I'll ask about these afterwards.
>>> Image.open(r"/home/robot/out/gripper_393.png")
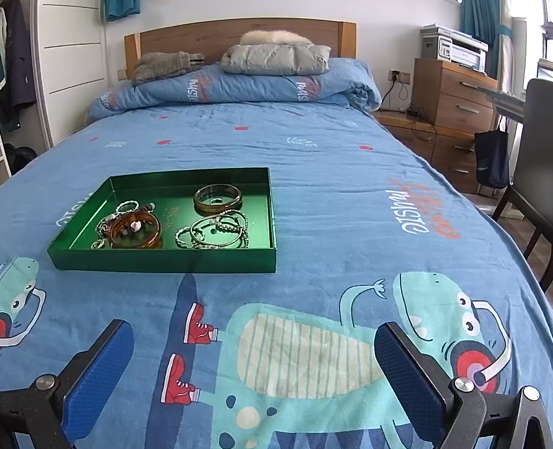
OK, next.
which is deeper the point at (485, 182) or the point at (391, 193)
The point at (485, 182).
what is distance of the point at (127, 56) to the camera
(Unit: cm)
156.5 cm.
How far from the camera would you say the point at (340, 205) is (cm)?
45.4 cm.
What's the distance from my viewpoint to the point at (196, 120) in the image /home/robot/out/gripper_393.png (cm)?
100.7 cm.
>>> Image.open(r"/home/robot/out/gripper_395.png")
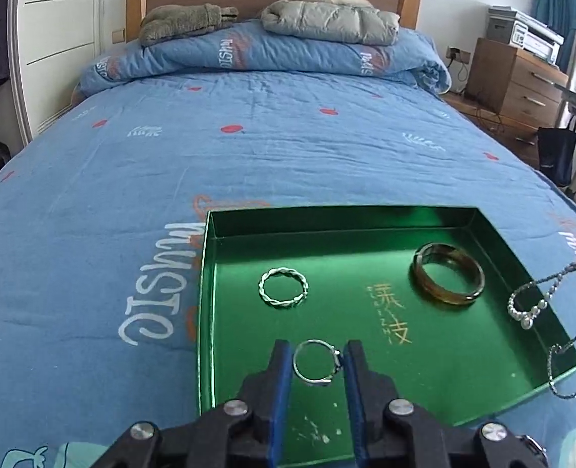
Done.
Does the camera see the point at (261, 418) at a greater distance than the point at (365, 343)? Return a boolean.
False
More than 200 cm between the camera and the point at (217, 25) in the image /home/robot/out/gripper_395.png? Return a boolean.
False
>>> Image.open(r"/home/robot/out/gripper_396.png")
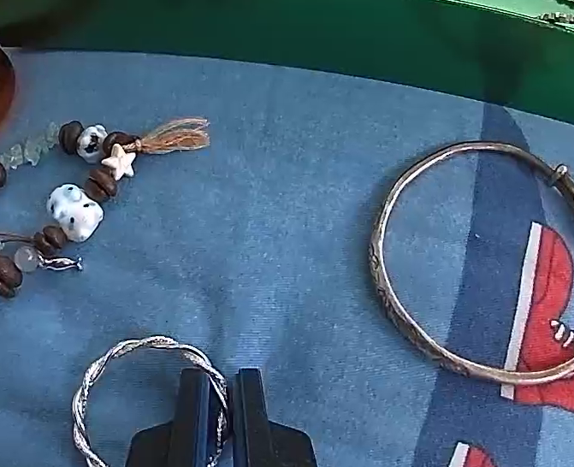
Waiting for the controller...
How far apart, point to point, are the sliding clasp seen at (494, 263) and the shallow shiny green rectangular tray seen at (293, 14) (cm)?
9.4 cm.
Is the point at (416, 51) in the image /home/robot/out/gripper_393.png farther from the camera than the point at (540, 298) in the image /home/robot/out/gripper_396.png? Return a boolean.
True
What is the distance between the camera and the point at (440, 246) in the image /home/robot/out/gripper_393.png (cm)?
36.4 cm.
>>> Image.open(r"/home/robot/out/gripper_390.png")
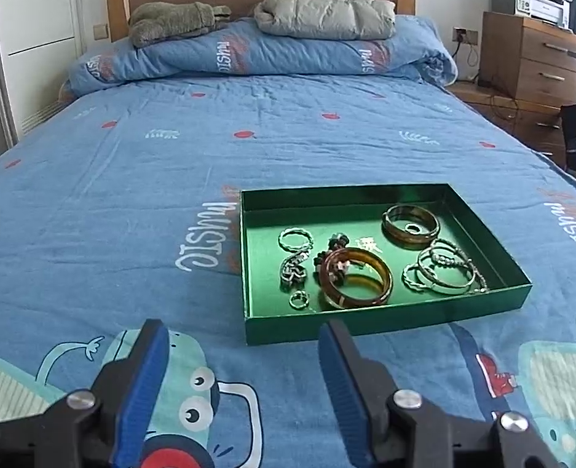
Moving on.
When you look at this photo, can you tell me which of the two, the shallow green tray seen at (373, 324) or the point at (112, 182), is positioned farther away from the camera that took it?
The point at (112, 182).
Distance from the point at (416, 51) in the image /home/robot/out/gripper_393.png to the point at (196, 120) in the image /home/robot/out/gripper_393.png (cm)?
166.6 cm.
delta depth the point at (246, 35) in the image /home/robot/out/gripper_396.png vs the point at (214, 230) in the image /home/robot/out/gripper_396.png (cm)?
2.4 cm.
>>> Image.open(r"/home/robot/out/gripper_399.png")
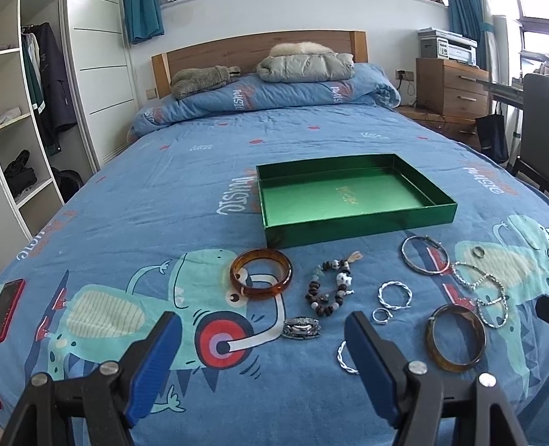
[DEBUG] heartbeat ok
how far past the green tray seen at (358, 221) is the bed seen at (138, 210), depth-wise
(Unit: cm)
16.2 cm.
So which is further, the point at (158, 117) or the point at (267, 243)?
The point at (158, 117).
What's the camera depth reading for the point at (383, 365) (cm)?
7.1 cm.
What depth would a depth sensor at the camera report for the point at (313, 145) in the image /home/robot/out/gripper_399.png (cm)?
72.8 cm.
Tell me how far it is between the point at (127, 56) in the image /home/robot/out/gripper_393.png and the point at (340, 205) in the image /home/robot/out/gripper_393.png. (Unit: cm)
198.2 cm.
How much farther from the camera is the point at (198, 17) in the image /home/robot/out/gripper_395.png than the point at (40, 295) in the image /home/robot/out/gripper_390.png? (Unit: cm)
62.4 cm.
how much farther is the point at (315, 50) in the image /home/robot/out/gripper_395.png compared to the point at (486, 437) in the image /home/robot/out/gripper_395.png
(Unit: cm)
100.7 cm.
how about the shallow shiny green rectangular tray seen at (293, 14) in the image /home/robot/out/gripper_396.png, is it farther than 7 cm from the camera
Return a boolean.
True
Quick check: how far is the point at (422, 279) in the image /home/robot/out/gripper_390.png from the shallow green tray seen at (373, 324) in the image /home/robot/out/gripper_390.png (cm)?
10.4 cm.
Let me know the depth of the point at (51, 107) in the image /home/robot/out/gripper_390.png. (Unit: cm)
146.9 cm.
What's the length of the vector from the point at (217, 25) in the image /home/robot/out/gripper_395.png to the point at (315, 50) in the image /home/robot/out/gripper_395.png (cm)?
43.4 cm.
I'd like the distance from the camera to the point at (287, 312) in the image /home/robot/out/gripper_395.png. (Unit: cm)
23.8 cm.
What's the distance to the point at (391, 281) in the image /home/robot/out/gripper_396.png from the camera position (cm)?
13.0 cm.
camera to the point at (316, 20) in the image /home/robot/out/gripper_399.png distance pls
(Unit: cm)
152.4 cm.
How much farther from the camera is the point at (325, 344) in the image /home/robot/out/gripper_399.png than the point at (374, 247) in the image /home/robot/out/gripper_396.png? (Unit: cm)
10.0 cm.
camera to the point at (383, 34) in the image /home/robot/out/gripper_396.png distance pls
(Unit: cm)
15.3 cm.
